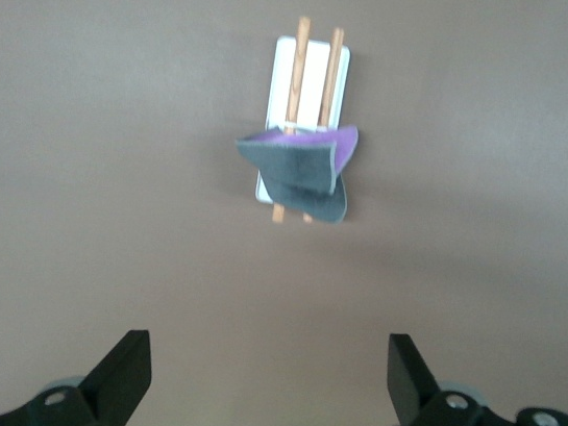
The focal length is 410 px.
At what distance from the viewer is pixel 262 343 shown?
0.678 metres

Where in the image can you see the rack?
[314,80]

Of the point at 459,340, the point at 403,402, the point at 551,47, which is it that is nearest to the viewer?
the point at 403,402

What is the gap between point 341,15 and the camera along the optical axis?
574 millimetres

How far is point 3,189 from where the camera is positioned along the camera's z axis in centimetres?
64.1

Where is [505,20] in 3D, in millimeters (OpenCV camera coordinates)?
(322, -279, 565)

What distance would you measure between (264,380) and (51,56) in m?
0.610

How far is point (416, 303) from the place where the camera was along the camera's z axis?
0.653m

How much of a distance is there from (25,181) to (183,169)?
25.1 cm

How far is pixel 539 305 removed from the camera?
0.645m

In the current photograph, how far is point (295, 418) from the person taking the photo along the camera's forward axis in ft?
2.305

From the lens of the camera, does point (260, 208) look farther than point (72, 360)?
No

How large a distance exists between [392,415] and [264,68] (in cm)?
61.1

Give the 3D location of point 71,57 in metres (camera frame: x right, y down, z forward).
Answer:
(-0.315, -0.231, 0.600)

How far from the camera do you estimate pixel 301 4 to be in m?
0.574

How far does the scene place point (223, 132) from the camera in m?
0.614

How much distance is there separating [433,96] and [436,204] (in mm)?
165

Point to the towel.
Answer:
[298, 169]

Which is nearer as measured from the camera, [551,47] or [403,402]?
[403,402]
